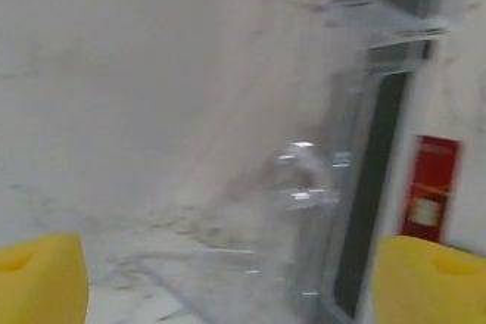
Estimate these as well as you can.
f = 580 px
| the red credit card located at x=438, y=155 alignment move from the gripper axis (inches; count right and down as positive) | 2.7, 1.7 |
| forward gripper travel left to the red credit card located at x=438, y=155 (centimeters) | 9.1 |
